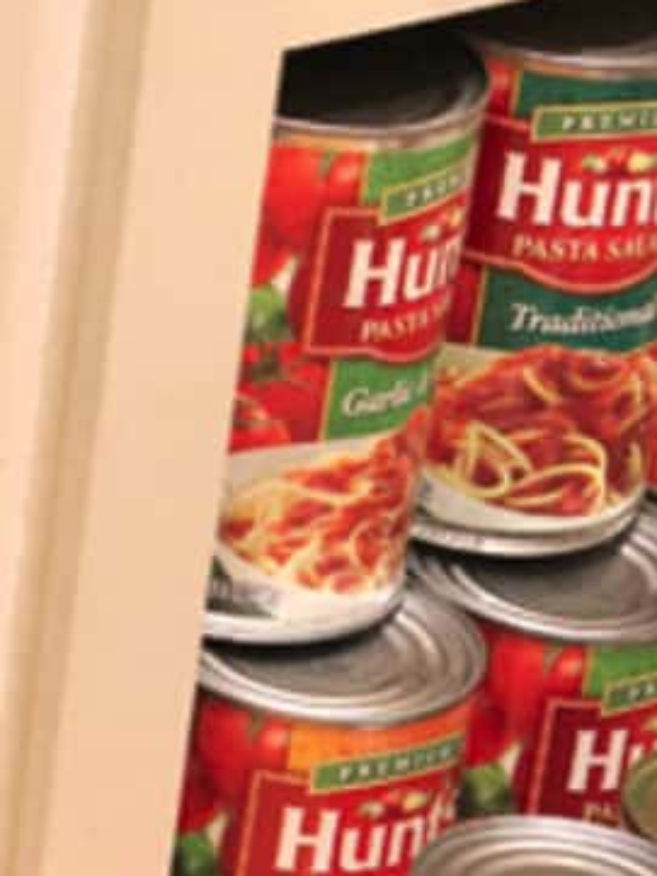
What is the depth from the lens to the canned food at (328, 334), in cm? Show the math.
Edges: (393, 32), (296, 644)
Real size across the line of sight ≈ 13.7 cm
Size in pixels = √((393 - 296)² + (644 - 32)²) = 620 px
Focal length ≈ 7430 px
Depth = focal length · real size / size in pixels = 7430 · 13.7 / 620 = 164.2 cm
